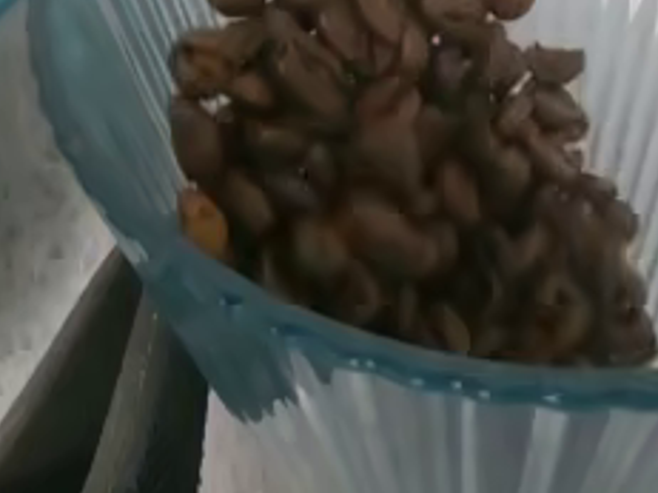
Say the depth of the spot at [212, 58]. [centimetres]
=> 10.8 cm.
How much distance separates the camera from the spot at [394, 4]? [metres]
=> 0.117 m.
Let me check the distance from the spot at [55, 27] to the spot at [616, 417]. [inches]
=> 2.3 in.
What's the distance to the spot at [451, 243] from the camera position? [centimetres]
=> 11.8 cm.
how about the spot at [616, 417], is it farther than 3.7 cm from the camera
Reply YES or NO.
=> YES.
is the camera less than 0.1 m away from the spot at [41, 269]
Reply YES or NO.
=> NO.
